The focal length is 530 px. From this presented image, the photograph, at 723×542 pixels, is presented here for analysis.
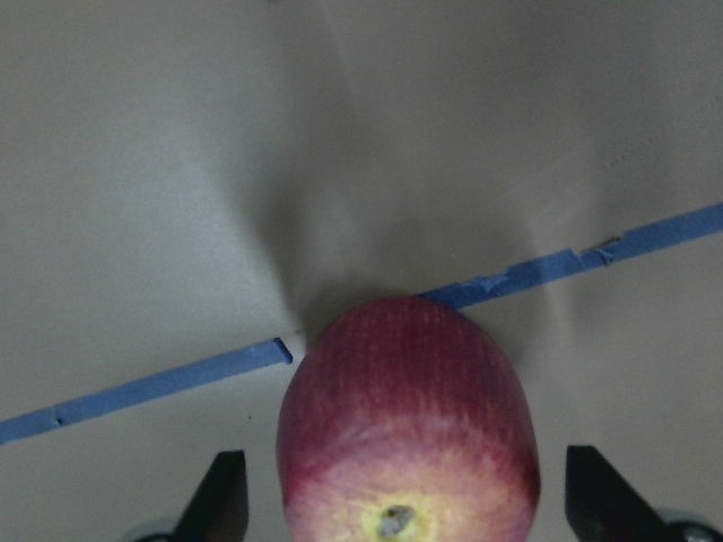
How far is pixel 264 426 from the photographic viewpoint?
195 millimetres

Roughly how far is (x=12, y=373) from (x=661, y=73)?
0.741ft

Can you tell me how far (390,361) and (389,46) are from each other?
82mm

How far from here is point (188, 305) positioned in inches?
6.76

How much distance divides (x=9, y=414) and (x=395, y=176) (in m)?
0.165

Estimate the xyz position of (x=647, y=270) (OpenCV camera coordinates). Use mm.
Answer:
(91, 0, 168)

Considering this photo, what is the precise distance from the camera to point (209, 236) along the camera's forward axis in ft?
0.528

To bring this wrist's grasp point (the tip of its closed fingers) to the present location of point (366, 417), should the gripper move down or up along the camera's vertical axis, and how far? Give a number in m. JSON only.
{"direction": "up", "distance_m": 0.025}

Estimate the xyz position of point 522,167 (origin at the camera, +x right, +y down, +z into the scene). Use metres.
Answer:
(0.046, -0.030, 0.153)

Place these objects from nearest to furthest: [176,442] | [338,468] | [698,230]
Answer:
[338,468] < [698,230] < [176,442]

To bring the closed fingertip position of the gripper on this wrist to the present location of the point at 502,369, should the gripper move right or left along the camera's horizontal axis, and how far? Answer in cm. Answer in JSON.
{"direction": "right", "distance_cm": 2.6}

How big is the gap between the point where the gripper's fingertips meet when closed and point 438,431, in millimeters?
48

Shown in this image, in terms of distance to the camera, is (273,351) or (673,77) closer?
(673,77)

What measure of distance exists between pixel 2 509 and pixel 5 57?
0.181 metres

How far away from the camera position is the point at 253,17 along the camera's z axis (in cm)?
13.4

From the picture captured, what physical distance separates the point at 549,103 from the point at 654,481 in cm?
16.2

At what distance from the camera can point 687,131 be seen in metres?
0.149

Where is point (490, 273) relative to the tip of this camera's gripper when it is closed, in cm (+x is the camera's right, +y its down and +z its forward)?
(2.9, -5.7, 0.8)

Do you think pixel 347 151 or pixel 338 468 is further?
pixel 347 151

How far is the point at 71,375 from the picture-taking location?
0.184 metres

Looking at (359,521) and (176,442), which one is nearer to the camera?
(359,521)

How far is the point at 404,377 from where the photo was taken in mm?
124

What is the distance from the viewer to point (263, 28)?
0.136 metres

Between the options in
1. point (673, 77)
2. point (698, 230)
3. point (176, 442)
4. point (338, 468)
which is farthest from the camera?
point (176, 442)

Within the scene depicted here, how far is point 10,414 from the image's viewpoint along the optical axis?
19.2 centimetres

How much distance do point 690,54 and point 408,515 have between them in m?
0.139

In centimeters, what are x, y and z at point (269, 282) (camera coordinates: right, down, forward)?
(-3.0, 0.4, 16.8)
